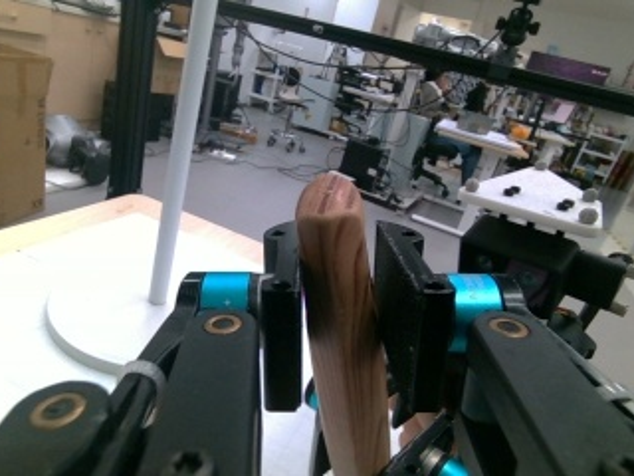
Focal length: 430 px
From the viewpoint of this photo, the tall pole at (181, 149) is 38.0 cm away.
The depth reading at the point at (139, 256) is 52.2 cm.
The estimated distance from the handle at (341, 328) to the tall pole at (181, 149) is 33.1 cm.
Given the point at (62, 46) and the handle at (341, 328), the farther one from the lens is the point at (62, 46).
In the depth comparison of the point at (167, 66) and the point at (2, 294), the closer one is the point at (2, 294).
